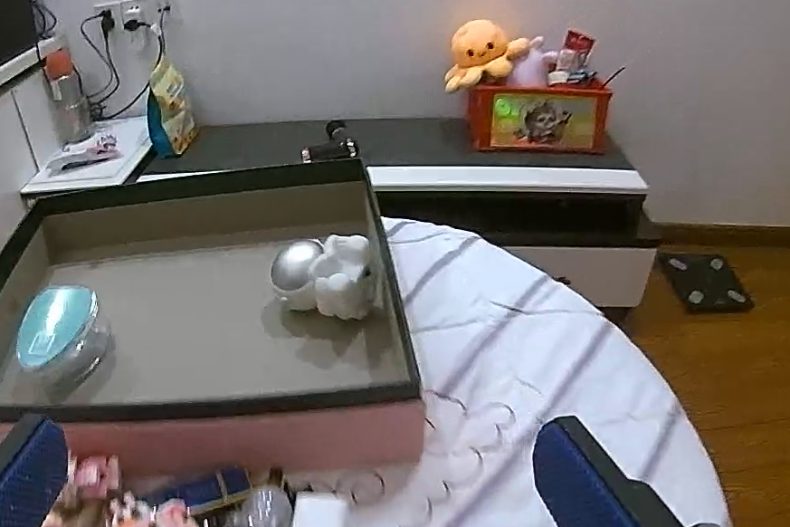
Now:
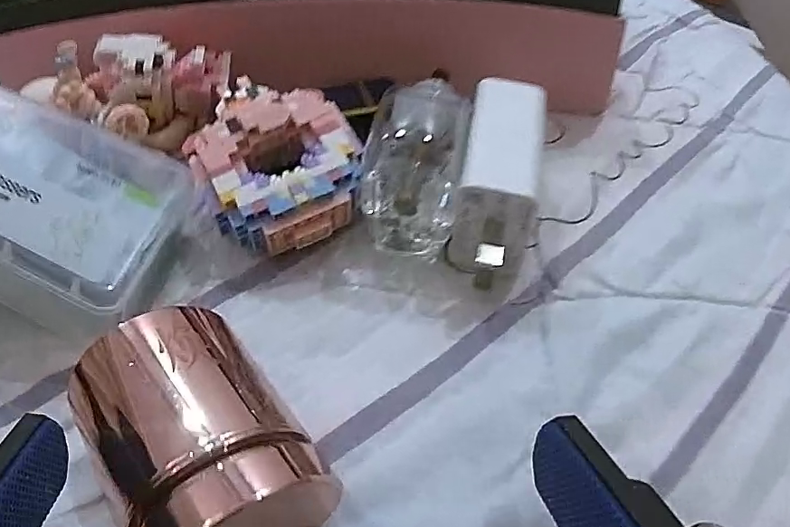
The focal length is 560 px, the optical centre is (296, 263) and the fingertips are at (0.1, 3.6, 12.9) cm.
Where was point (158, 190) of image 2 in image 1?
out of view
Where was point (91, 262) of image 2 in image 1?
out of view
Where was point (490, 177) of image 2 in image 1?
out of view
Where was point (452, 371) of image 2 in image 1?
out of view
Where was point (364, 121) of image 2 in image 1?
[219, 519]
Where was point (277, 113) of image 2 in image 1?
out of view
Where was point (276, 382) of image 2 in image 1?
out of view
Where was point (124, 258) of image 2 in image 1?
out of view
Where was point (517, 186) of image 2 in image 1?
out of view
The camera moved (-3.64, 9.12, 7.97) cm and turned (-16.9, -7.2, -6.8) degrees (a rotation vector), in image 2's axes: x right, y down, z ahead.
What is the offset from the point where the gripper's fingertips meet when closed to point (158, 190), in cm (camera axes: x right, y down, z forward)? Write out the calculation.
Match in image 1: out of view, so can't triangulate
Estimated depth ≈ 16.4 cm
Right of the camera ≈ -4.2 cm
Down from the camera ≈ -2.2 cm
From the fingertips = (right, down, depth) - fingertips = (-4.2, -2.2, 16.4) - (0.1, 3.6, 12.9) = (-4.3, -5.8, 3.5) cm
If I closed now, would that point be between the fingertips? no
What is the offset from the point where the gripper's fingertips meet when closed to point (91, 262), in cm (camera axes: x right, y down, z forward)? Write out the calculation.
Match in image 1: out of view, so can't triangulate
Estimated depth ≈ 14.5 cm
Right of the camera ≈ -5.6 cm
Down from the camera ≈ 0.0 cm
From the fingertips = (right, down, depth) - fingertips = (-5.6, 0.0, 14.5) - (0.1, 3.6, 12.9) = (-5.7, -3.6, 1.6) cm
If I closed now, would that point be between the fingertips? no
